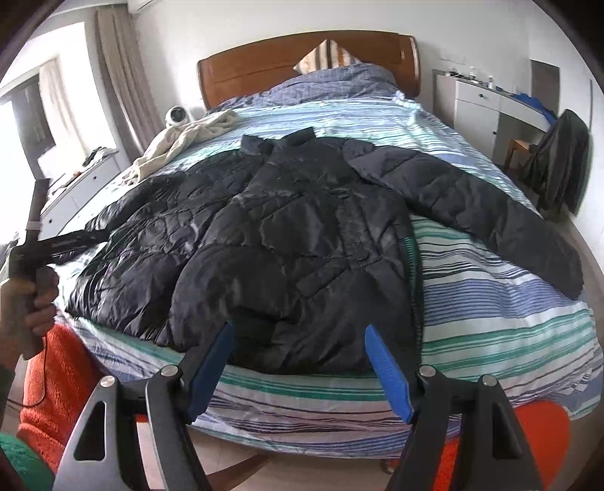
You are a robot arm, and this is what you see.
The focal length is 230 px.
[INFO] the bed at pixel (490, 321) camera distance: 184 mm
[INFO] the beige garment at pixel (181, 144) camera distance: 729 mm
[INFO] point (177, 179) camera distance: 480 mm
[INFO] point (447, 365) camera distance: 169 mm
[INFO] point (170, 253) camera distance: 269 mm
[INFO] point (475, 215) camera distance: 275 mm
